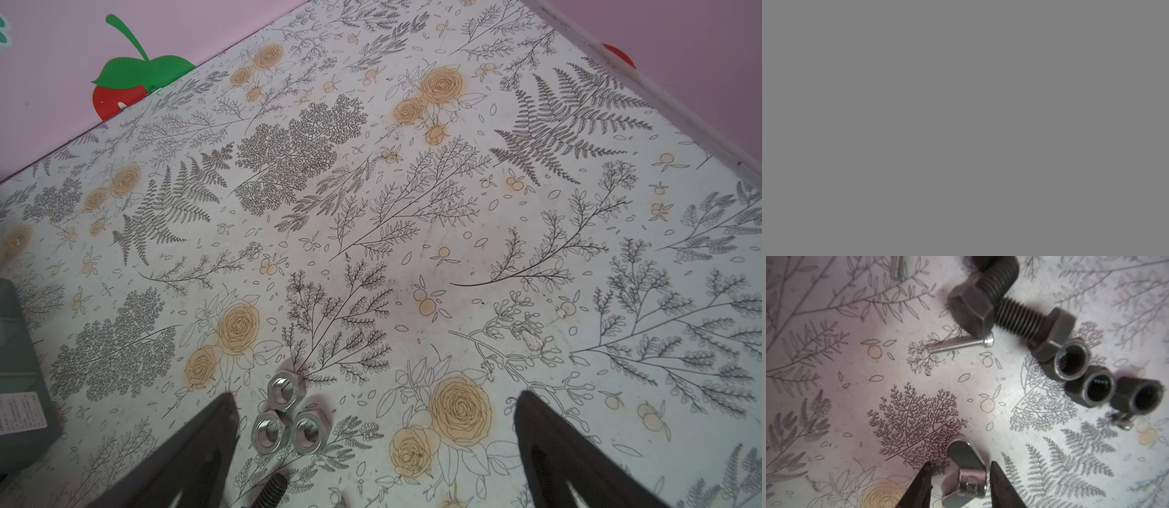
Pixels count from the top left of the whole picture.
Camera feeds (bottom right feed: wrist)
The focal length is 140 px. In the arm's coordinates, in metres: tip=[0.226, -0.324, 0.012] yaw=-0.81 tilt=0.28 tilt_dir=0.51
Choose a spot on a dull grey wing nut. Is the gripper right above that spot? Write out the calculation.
Dull grey wing nut: at (968, 478)
Where the gripper would land: (963, 466)
Gap right in the image ~ 0.003 m
Gap up in the image ~ 0.000 m
Image right, in the arm's axes = (cos(yaw), sin(yaw)) = (cos(-0.81), sin(-0.81)) = (0.689, -0.724)
Image up, in the arm's axes = (-sin(yaw), cos(yaw)) = (0.724, 0.689)
Move = gap right * image right + gap up * image up = 0.003 * (0.689, -0.724) + 0.000 * (0.724, 0.689) = (0.002, -0.002) m
Target = tip + move = (0.226, -0.324) + (0.002, -0.002) = (0.228, -0.326) m
Distance to move = sqrt(0.002**2 + (-0.002)**2) = 0.003 m
Lined up (within 0.02 m)? 0.003 < 0.02, so yes
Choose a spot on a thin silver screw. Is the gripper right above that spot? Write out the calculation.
Thin silver screw: at (962, 344)
Where the gripper would land: (963, 466)
Gap right in the image ~ 0.000 m
Gap up in the image ~ 0.074 m
Image right, in the arm's axes = (cos(yaw), sin(yaw)) = (cos(-0.81), sin(-0.81)) = (0.689, -0.724)
Image up, in the arm's axes = (-sin(yaw), cos(yaw)) = (0.724, 0.689)
Move = gap right * image right + gap up * image up = 0.000 * (0.689, -0.724) + 0.074 * (0.724, 0.689) = (0.054, 0.051) m
Target = tip + move = (0.226, -0.324) + (0.054, 0.051) = (0.280, -0.273) m
Distance to move = sqrt(0.054**2 + 0.051**2) = 0.074 m
Lined up (within 0.02 m)? 0.074 >= 0.02, so no
